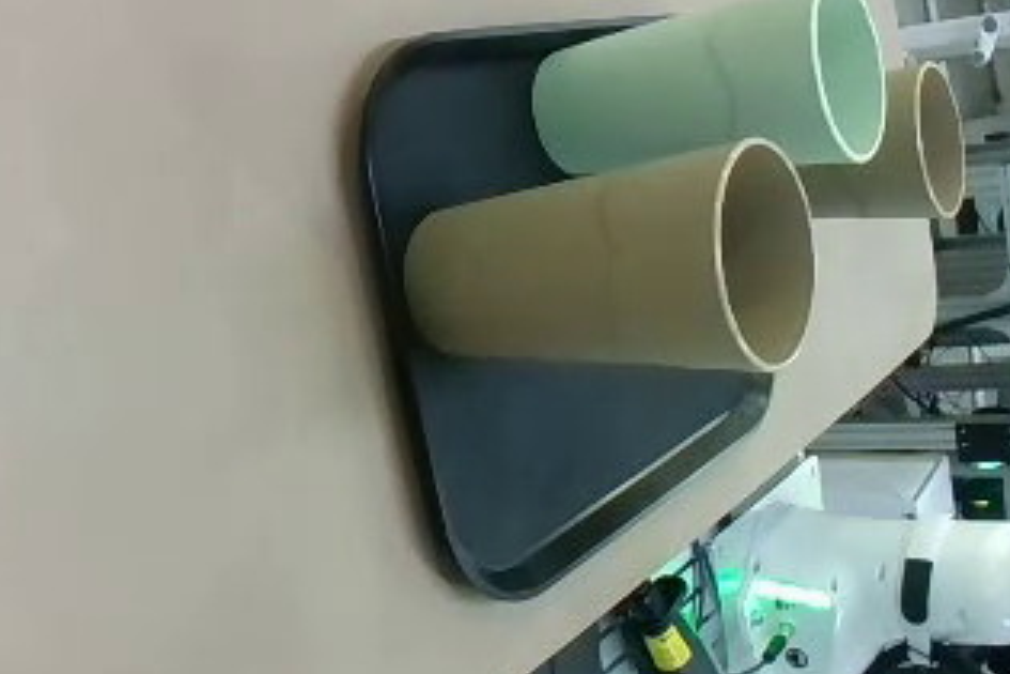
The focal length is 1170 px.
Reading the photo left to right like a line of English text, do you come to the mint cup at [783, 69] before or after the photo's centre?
after
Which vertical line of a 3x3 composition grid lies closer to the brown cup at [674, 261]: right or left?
right
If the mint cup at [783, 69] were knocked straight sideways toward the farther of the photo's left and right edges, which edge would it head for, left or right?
left
